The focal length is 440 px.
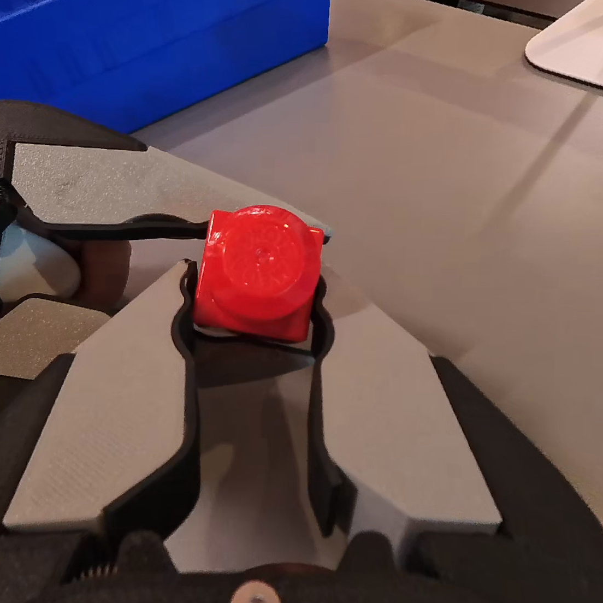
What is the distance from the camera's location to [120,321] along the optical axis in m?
0.099

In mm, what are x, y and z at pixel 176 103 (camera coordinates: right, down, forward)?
(-101, -154, 337)

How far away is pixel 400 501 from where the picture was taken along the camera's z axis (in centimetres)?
6.7

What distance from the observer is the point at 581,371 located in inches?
7.76

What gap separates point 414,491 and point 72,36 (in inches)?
12.46

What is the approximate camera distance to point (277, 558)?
162 mm

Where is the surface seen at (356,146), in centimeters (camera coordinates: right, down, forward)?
(3.3, -10.2, 29.9)

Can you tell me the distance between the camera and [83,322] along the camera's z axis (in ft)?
0.414

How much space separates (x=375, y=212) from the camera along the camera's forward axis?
26.2 cm

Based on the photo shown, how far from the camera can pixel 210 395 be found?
204 mm

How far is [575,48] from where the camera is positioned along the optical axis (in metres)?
0.329

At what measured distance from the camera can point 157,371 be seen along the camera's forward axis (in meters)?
0.086

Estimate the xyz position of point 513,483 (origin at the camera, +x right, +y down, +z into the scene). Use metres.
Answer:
(0.032, 0.028, 0.072)
